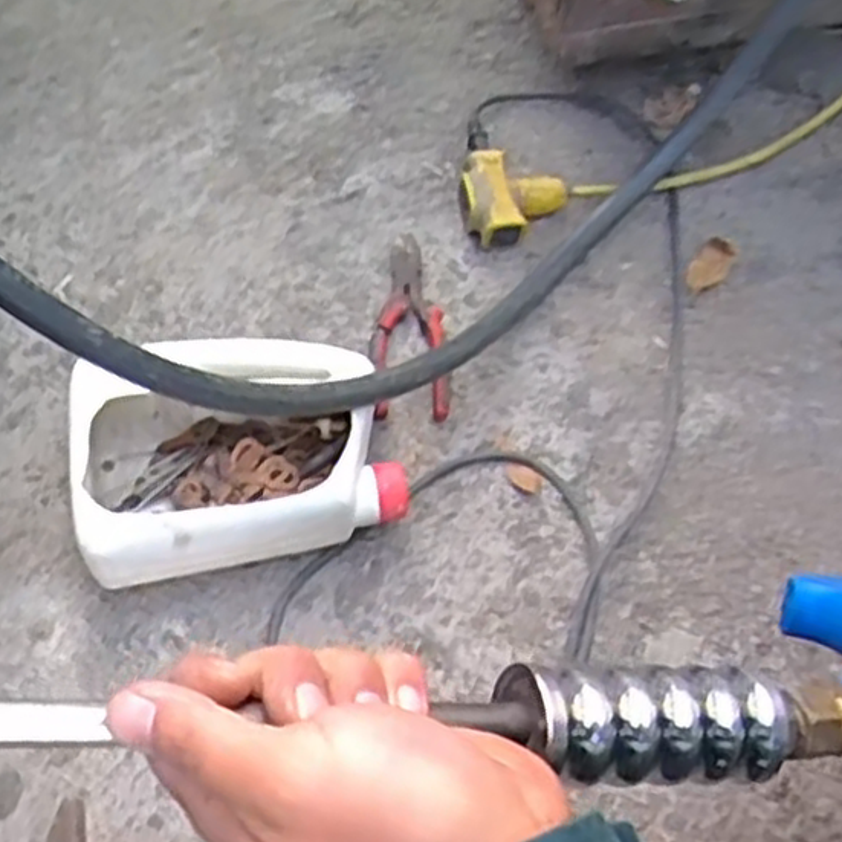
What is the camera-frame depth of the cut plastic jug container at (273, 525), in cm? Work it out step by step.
Edge pixels: (67, 469), (404, 469)
Physical size across the view ≈ 25.1 cm
Size in pixels = 404 − 67 = 337 px
Focal length ≈ 1000 px
Depth = focal length × physical size / size in pixels = 1000 × 25.1 / 337 = 74.5 cm
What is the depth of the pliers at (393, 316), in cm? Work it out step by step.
Edge pixels: (419, 248), (432, 419)
Physical size across the view ≈ 14.1 cm
Size in pixels = √((432 − 419)² + (419 − 248)²) = 171 px
Depth = focal length × physical size / size in pixels = 1000 × 14.1 / 171 = 82.5 cm
